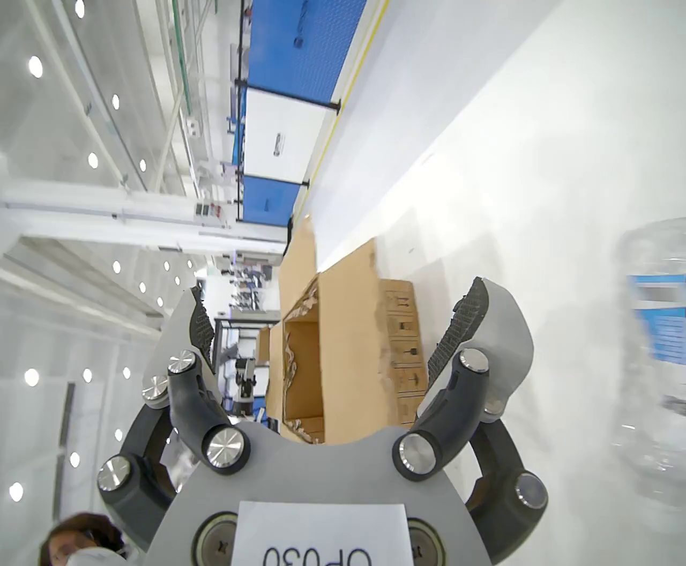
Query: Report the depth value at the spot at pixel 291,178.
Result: approximately 409 centimetres
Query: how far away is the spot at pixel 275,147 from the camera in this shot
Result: approximately 350 centimetres
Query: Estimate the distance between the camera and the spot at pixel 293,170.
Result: approximately 392 centimetres
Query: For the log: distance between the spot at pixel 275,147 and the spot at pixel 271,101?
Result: approximately 67 centimetres
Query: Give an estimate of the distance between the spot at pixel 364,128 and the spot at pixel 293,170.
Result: approximately 194 centimetres
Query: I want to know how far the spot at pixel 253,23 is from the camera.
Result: approximately 215 centimetres
